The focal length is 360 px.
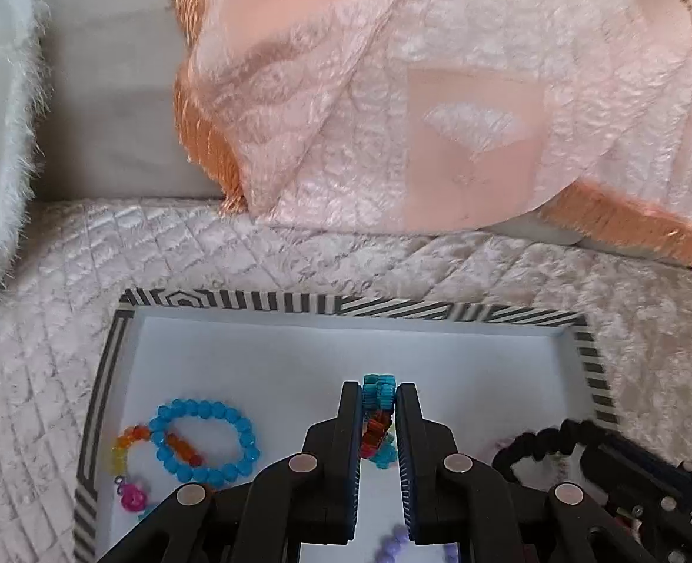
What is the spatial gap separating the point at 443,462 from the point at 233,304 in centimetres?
18.1

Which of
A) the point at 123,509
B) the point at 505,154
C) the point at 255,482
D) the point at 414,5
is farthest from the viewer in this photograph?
the point at 505,154

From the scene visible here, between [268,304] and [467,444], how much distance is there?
154 mm

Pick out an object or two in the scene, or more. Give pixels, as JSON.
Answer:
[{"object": "teal bracelet", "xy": [379, 390]}]

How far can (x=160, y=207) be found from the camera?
33.9 cm

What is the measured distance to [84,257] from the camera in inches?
11.08

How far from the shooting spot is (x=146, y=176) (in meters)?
0.331

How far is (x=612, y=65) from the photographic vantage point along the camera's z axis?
175 millimetres

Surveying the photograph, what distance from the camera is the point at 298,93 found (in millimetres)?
227

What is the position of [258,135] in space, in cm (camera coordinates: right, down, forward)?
(-6.8, -11.1, 25.6)

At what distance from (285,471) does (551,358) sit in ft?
0.786

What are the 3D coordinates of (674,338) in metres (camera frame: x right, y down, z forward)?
(0.347, 0.053, 0.264)

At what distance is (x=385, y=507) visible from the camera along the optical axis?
177 millimetres

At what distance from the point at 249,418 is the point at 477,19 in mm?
303

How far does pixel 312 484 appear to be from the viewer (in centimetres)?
7.2

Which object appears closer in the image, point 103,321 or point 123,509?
point 123,509

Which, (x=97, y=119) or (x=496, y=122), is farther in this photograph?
(x=97, y=119)

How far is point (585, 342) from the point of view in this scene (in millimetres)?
221
